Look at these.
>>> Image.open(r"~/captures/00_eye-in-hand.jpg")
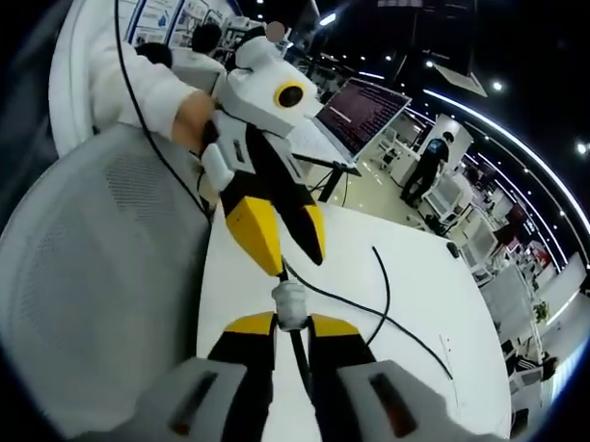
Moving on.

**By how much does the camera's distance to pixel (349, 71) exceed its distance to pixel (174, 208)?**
3587 mm

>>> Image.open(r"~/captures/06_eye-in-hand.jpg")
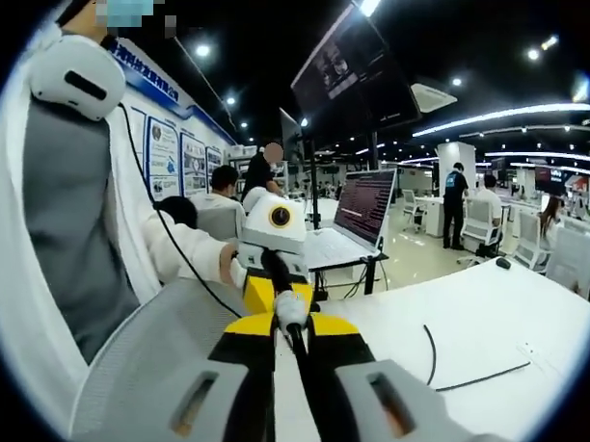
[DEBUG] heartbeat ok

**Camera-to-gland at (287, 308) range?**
114 mm

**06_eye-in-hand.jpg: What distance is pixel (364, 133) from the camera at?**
567 mm

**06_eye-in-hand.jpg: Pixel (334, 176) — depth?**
4635 mm

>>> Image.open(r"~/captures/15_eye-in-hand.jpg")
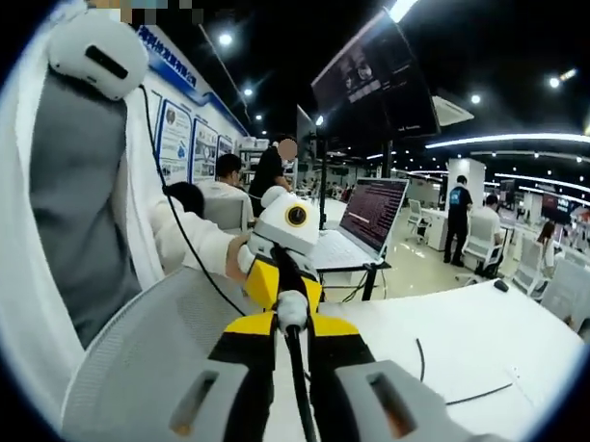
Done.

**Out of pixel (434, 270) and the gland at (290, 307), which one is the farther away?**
pixel (434, 270)

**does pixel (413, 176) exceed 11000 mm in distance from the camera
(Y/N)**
N

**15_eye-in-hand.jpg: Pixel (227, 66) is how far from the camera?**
2298 mm

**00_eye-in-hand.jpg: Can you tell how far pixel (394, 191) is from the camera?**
3355 mm

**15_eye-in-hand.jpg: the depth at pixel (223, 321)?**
302 mm

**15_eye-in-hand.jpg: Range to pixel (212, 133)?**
2841 mm

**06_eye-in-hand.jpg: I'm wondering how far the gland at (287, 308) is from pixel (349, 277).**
2089 mm

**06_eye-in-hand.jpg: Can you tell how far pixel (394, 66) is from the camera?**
327 mm

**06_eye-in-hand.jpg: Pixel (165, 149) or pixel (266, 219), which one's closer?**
pixel (266, 219)

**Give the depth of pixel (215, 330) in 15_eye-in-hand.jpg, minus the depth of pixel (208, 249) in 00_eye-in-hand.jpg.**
-72 mm

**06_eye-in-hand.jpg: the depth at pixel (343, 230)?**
754 mm

